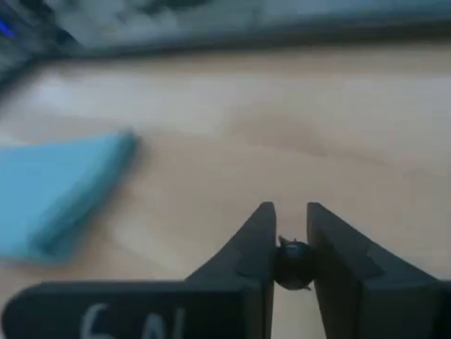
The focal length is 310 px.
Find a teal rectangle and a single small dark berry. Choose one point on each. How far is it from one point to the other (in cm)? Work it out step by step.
Teal rectangle: pixel (42, 192), depth ≈ 23.8 cm
Single small dark berry: pixel (293, 266), depth ≈ 8.7 cm
Gap in the image plane ≈ 18.3 cm
Depth gap = 23.8 − 8.7 = 15.1 cm
Total distance = √(gap in the image plane² + depth gap²) = √(18.3² + 15.1²) = 23.7 cm
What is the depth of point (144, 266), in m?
0.17
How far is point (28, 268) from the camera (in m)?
0.21
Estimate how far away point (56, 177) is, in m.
0.25
